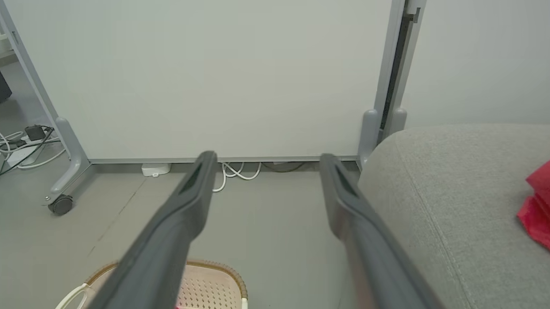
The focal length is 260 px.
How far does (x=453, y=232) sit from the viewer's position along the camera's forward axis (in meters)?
0.281

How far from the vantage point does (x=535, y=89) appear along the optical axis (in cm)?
67.4

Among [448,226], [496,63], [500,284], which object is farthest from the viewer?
[496,63]

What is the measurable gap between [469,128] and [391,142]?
5.12 inches

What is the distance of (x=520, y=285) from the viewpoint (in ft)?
0.723

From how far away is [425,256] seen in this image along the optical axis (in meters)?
0.288

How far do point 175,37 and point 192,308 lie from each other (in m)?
0.629

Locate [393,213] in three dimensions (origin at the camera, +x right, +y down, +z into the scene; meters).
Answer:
(0.163, 0.081, 0.364)

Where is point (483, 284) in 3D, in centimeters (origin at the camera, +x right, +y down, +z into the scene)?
(18.8, 11.8, 23.4)

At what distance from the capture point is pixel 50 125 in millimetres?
1226

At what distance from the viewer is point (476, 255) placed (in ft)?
0.833

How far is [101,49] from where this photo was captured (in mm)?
665

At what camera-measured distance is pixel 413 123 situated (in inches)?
30.16

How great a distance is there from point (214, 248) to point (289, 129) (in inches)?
15.49

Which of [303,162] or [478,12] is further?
[303,162]

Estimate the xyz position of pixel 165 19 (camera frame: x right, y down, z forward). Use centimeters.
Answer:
(-26.9, -33.2, 61.9)

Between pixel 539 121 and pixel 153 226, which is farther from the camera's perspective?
pixel 539 121

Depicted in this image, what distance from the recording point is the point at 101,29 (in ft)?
2.087

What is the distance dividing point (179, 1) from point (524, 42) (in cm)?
84.1

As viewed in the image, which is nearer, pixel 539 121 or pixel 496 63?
pixel 496 63

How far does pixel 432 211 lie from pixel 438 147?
0.422ft

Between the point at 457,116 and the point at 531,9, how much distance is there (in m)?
0.295

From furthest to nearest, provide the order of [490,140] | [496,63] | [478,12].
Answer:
[496,63] > [478,12] > [490,140]
